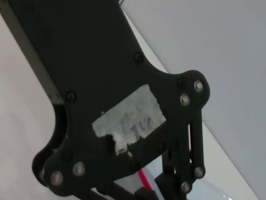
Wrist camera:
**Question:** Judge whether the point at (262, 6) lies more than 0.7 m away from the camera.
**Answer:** No.

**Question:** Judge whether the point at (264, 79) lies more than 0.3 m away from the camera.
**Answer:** Yes.

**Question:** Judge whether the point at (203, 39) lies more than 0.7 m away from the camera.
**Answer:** No.

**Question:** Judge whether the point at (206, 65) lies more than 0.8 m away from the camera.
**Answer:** No.

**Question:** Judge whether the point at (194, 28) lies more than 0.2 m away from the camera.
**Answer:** Yes.

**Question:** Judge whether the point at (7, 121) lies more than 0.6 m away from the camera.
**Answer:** No.

